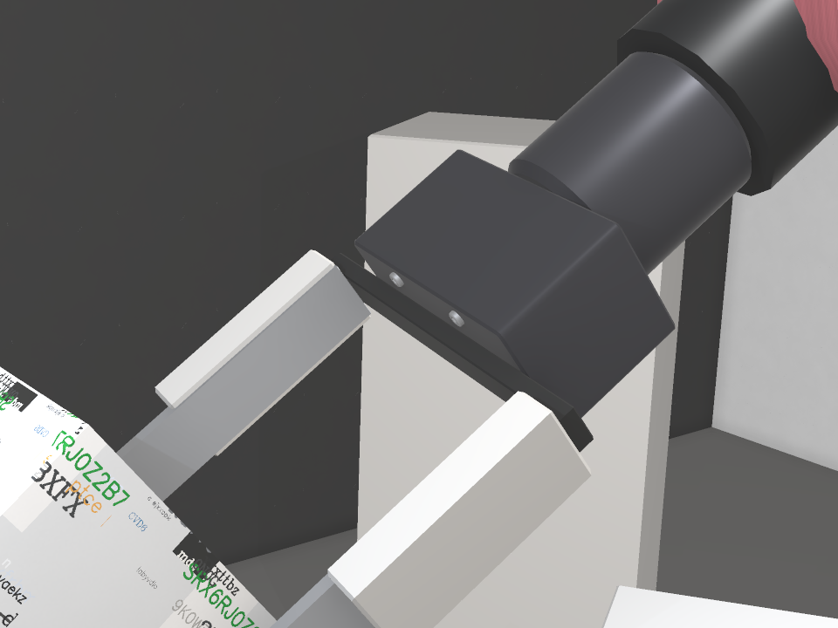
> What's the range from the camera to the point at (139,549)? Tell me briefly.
The point at (139,549) is at a depth of 34.4 cm.
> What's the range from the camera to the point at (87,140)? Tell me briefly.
The point at (87,140) is at a depth of 293.9 cm.
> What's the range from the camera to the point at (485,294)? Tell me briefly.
The point at (485,294) is at a depth of 39.6 cm.
